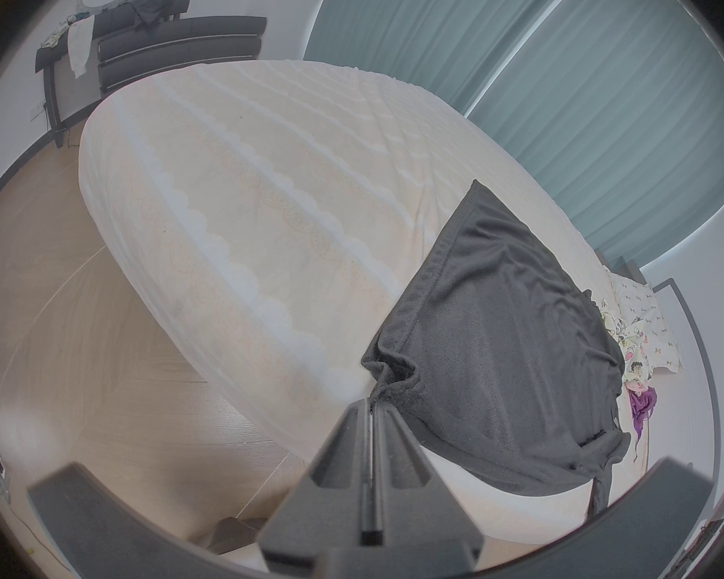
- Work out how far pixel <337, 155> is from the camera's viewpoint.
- Around 21.3 cm.
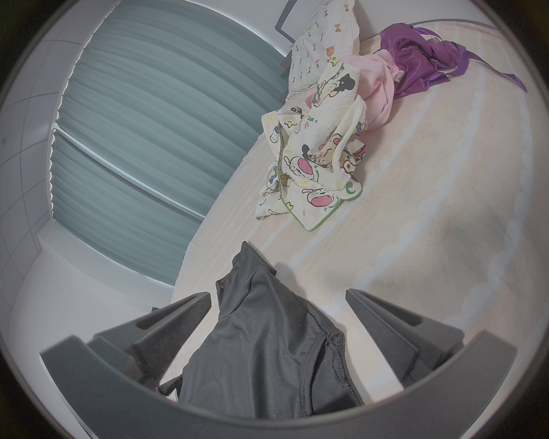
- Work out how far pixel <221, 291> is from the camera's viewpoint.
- Around 29.3 cm.
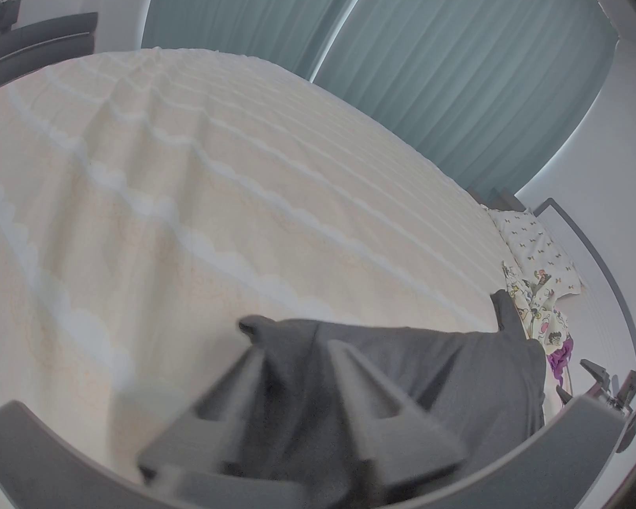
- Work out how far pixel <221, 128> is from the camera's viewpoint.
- Around 19.1 cm.
